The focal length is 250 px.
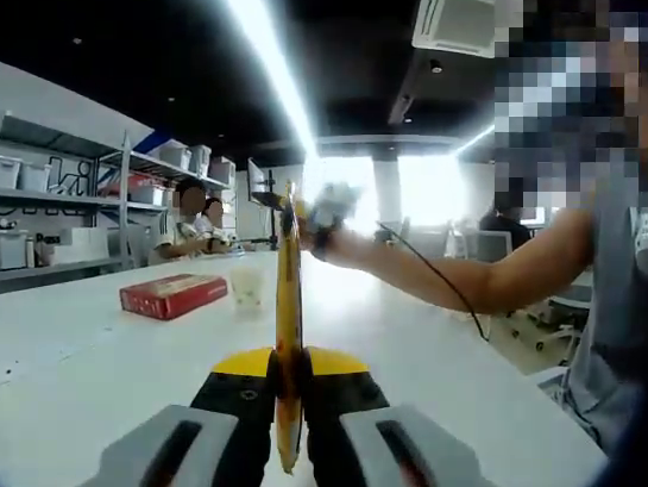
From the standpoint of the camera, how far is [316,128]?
424.6 centimetres

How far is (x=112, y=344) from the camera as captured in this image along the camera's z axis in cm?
25.8

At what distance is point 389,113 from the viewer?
3.707m

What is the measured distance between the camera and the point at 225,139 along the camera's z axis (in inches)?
164.87

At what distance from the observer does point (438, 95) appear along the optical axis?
2.949 meters

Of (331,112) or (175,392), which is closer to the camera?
(175,392)

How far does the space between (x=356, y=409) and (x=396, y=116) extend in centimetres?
439.3

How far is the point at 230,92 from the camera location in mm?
2700

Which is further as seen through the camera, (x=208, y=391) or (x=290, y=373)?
(x=290, y=373)

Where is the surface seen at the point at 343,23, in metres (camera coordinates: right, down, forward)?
(0.250, -2.055, 1.685)

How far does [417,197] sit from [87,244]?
17.434 feet

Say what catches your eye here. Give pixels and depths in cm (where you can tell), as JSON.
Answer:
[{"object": "white table", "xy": [68, 361]}, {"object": "pale cup", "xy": [247, 291], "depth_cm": 48.2}, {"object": "red box", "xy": [174, 295], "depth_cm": 42.7}]

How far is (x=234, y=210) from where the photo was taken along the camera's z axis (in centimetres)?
478.0

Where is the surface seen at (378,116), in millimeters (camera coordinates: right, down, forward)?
(980, -2147, 3834)

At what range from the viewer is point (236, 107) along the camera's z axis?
313.1 centimetres

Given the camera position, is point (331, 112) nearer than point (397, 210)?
Yes

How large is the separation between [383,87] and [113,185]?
3744mm

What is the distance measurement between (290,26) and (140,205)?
246.1 cm
